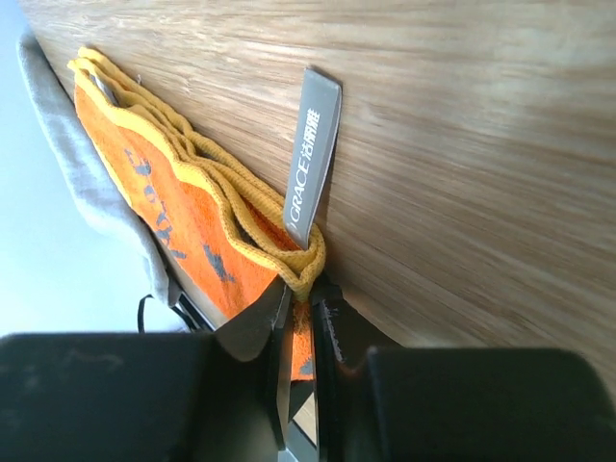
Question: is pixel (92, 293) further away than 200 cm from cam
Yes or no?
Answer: no

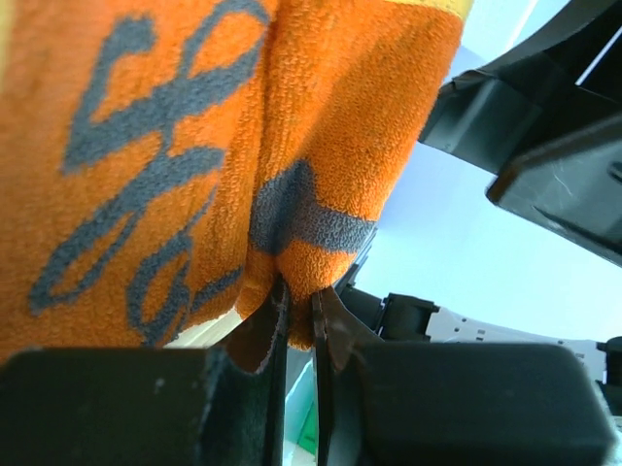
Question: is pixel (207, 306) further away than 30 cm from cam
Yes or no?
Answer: no

